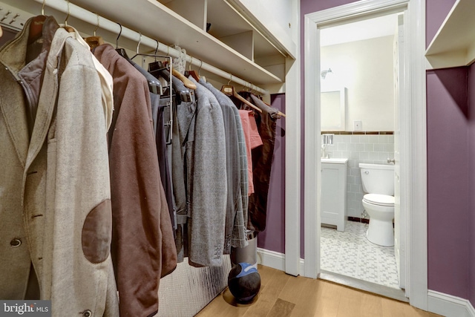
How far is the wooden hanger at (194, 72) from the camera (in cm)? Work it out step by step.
Edges: (191, 56), (196, 81)
Physical size ≈ 11.9 cm
Size in the image = sqrt((196 - 191)^2 + (81 - 56)^2) = 25 px
Focal length ≈ 240 px
Distance from the camera = focal length * physical size / size in the image = 240 * 11.9 / 25 = 114.2 cm
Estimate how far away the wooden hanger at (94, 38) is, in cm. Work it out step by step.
Edges: (96, 15), (100, 45)
Physical size ≈ 10.4 cm
Size in the image = sqrt((100 - 96)^2 + (45 - 15)^2) = 30 px
Distance from the camera = focal length * physical size / size in the image = 240 * 10.4 / 30 = 83.2 cm
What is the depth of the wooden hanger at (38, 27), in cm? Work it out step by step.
Edges: (39, 15), (32, 43)
Physical size ≈ 7.8 cm
Size in the image = sqrt((39 - 32)^2 + (43 - 15)^2) = 29 px
Distance from the camera = focal length * physical size / size in the image = 240 * 7.8 / 29 = 64.6 cm
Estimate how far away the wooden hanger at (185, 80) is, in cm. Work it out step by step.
Edges: (171, 71), (196, 89)
Physical size ≈ 12.5 cm
Size in the image = sqrt((196 - 171)^2 + (89 - 71)^2) = 31 px
Distance from the camera = focal length * physical size / size in the image = 240 * 12.5 / 31 = 96.8 cm
